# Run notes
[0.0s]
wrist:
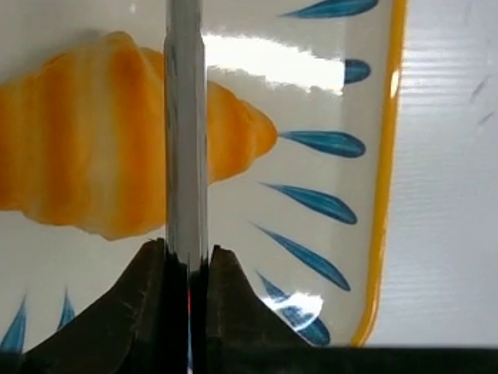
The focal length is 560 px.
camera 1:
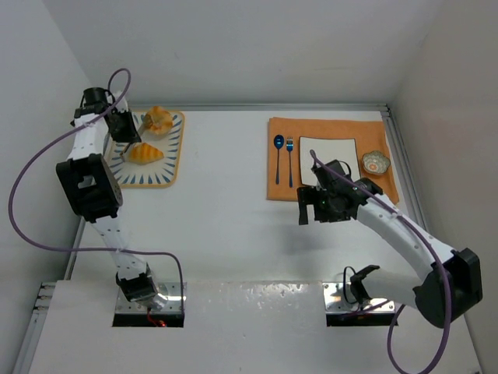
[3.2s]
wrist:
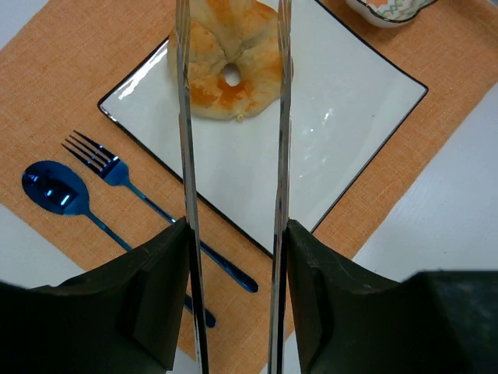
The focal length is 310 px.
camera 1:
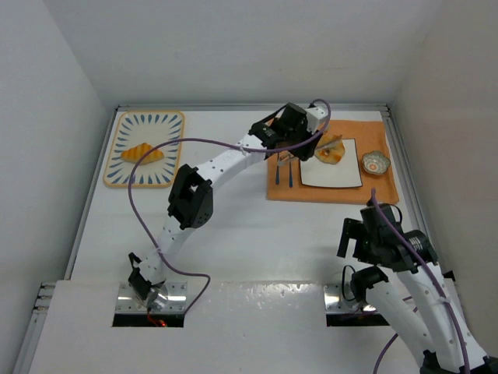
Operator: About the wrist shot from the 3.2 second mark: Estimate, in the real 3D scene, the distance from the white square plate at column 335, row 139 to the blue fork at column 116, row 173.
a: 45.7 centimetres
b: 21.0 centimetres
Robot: b
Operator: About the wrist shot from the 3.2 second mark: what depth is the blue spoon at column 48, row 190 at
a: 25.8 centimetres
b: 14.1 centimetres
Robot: a
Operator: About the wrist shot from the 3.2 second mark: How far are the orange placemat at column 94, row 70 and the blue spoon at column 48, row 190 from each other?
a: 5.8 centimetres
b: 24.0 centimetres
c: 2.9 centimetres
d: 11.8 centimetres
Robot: d
